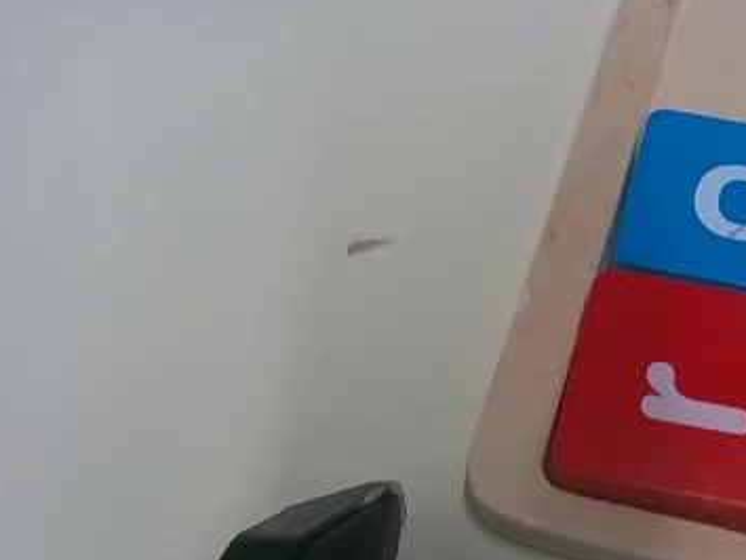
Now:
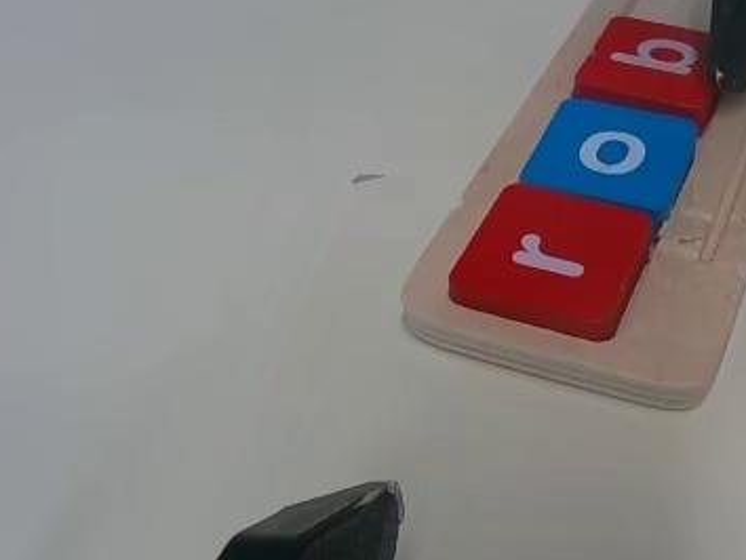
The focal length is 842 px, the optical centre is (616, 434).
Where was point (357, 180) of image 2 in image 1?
[353, 248]
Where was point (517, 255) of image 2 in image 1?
[648, 404]
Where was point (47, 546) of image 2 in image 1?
out of view
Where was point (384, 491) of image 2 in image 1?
on the gripper
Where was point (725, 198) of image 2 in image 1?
out of view
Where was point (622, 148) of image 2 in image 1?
out of view
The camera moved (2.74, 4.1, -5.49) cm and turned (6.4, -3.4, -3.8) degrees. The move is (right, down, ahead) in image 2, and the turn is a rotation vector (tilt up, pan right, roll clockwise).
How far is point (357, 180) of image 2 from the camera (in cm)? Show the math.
In image 1: (353, 248)
Lens distortion: small
Corrected for the turn = (353, 248) rotated by (-6.4, 3.4, 3.8) degrees = (421, 332)
Disparity in y = 332 - 180 = 152 px
Pixels from centre = 332 - 434 = -102 px
Depth = (focal length * move down - pixels from centre * move ahead) / disparity = (842 * 4.1 - (-102) * (-5.49)) / 152 = (3452.2 - 559.98) / 152 = 2892.22 / 152 = 19.0 cm
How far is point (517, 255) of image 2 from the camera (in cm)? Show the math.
In image 1: (648, 404)
Lens distortion: small
Corrected for the turn = (648, 404) rotated by (-6.4, 3.4, 3.8) degrees = (697, 502)
Disparity in y = 502 - 255 = 247 px
Pixels from centre = 502 - 434 = 68 px
Depth = (focal length * move down - pixels from centre * move ahead) / disparity = (842 * 4.1 - 68 * (-5.49)) / 247 = (3452.2 - (-373.32)) / 247 = 3825.52 / 247 = 15.5 cm
